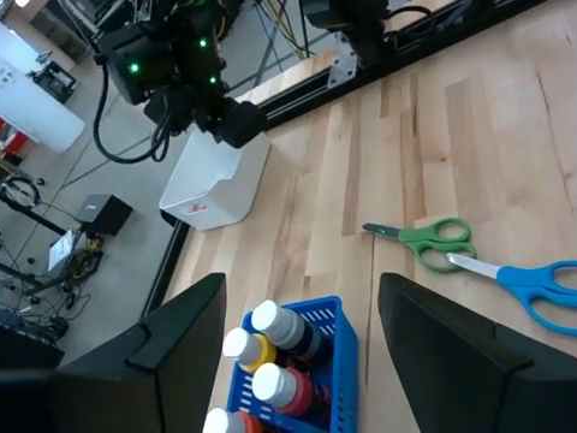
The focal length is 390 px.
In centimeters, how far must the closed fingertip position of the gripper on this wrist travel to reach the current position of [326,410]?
25.1

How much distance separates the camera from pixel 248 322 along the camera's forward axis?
392 mm

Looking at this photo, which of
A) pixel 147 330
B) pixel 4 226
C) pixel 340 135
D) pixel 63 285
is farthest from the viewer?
pixel 4 226

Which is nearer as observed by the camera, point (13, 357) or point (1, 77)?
point (13, 357)

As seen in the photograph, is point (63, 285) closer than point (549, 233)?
No

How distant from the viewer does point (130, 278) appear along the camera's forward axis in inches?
106.77

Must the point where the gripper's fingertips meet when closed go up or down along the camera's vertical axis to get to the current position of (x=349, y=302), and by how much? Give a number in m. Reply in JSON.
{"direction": "down", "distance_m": 0.069}

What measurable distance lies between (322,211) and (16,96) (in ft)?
19.876

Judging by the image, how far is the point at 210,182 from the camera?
0.713 metres

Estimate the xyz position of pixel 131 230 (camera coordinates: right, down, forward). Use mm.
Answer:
(-1294, 114, 3139)

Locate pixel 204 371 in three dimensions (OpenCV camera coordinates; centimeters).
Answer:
(-1.8, 3.3, 8.2)

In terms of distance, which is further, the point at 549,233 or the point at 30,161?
the point at 30,161

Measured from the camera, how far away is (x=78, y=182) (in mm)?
4784

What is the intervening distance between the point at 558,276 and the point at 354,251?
0.190 meters

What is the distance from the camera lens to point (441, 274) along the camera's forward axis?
364mm

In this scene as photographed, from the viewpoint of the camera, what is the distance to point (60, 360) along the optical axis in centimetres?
254.7

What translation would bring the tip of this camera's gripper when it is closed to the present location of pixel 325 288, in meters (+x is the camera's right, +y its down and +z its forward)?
(0.036, 0.059, 0.325)

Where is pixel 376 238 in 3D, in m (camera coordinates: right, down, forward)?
(0.096, 0.024, 0.431)

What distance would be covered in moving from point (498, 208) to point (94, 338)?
9.034 ft

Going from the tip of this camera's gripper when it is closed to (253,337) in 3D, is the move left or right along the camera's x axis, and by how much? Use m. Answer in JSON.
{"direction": "left", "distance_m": 0.035}

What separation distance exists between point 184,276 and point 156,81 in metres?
0.314

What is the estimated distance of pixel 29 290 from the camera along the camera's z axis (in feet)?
10.717

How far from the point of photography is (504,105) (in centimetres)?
43.2

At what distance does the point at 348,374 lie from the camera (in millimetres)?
334

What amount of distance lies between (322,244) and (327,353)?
5.86 inches

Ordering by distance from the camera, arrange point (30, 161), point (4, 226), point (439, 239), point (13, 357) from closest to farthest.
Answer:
1. point (439, 239)
2. point (13, 357)
3. point (4, 226)
4. point (30, 161)

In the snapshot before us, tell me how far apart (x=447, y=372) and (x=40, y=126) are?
6.407 m
